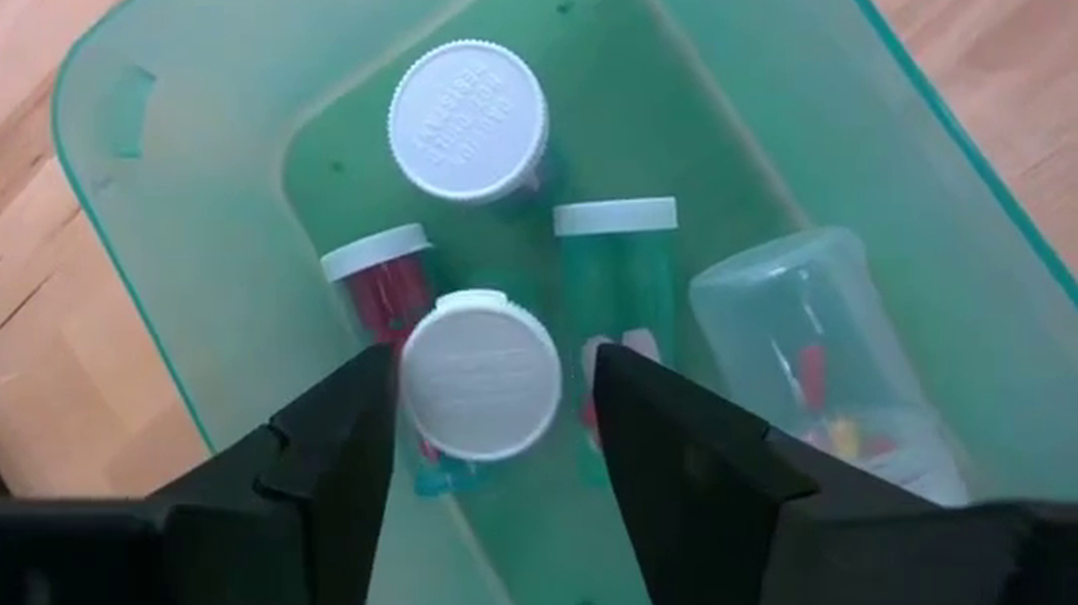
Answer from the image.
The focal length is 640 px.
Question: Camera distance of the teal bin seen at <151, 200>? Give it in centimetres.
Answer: Looks like 20.3 cm.

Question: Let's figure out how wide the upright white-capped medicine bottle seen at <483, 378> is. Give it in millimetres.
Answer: Around 28 mm, I'd say.

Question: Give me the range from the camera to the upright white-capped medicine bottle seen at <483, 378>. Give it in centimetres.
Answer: It's 11.1 cm away.

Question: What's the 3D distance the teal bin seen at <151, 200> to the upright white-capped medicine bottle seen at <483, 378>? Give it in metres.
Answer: Somewhere around 0.143 m.

